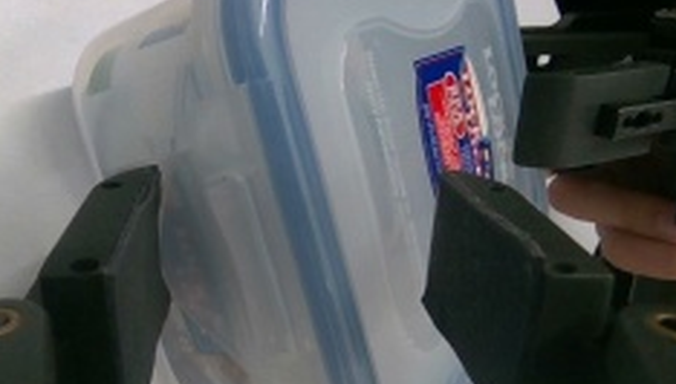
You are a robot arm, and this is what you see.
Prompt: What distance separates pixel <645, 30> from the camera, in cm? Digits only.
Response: 23.0

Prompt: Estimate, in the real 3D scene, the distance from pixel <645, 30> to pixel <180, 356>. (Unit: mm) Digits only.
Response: 194

